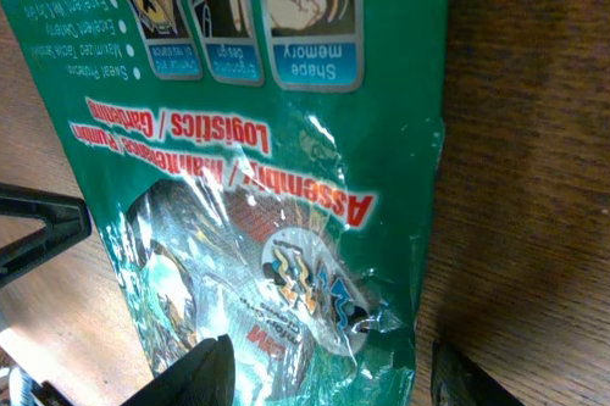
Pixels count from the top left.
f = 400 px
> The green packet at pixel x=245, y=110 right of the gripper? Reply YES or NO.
NO
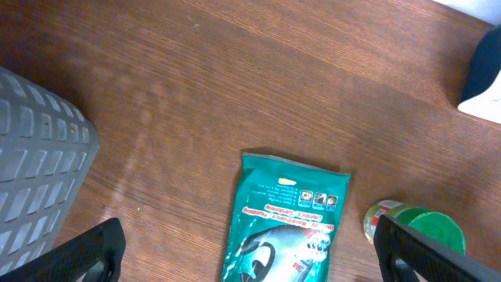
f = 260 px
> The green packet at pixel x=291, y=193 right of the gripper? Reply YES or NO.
YES
